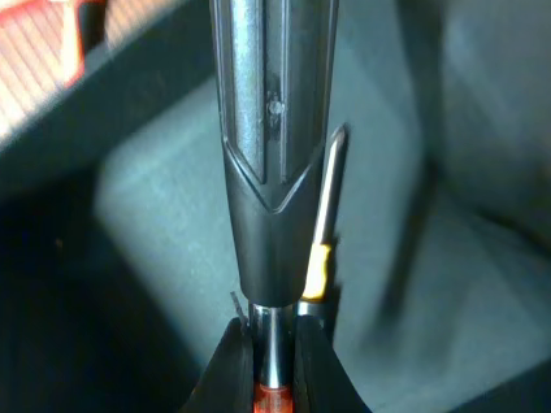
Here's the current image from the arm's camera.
The point at [99, 253] lies at roughly 20.8 centimeters from the camera.
The point at [469, 412] lies at roughly 19.9 centimeters from the camera.
The point at [367, 344] lies at roughly 20.4 centimeters from the camera.
The point at [199, 130] lies at roughly 19.5 centimeters from the camera.
The point at [94, 196] lies at roughly 20.3 centimeters from the camera.
The point at [238, 357] lies at roughly 7.2 centimeters from the camera.
From the lens, the point at [360, 75] is about 18.5 centimeters away.
The straight-line distance between the point at [99, 253] and the point at [94, 196] is 2.9 centimeters.
